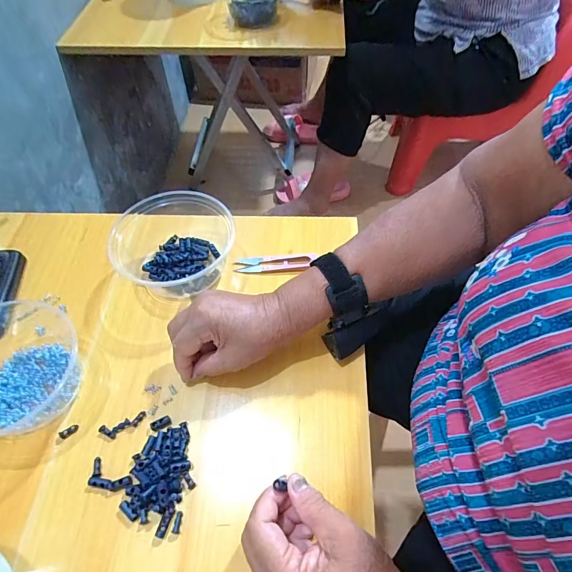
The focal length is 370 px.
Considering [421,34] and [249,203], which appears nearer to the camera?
[421,34]

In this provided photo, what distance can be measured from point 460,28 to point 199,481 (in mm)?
1044

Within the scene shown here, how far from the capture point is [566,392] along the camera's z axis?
173 mm

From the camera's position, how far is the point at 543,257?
202 mm

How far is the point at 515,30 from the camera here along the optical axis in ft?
2.752

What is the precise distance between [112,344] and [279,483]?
24.5 cm

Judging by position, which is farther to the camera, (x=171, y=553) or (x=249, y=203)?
(x=249, y=203)

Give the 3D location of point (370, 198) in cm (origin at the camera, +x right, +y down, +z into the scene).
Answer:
(28.4, -28.2, 126.2)

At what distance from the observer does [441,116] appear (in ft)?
3.327

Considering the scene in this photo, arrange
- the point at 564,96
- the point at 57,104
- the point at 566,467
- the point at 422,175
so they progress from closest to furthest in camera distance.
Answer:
the point at 566,467
the point at 564,96
the point at 57,104
the point at 422,175

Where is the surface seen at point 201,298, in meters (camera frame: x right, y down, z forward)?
(-0.075, 0.014, 0.336)

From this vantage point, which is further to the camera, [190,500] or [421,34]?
[421,34]

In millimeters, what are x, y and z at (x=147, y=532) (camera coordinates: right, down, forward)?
(-118, 212, 299)

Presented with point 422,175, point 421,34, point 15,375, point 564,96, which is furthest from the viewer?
point 422,175

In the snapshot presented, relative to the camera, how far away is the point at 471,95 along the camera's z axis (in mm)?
966

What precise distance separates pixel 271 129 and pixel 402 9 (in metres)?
0.595

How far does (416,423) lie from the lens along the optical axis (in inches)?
12.98

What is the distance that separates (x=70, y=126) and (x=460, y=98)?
0.916m

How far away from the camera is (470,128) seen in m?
1.055

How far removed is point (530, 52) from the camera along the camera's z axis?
2.820 feet

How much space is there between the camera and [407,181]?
1235mm

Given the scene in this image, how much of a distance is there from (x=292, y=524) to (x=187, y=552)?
0.094m

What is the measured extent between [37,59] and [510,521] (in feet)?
3.196
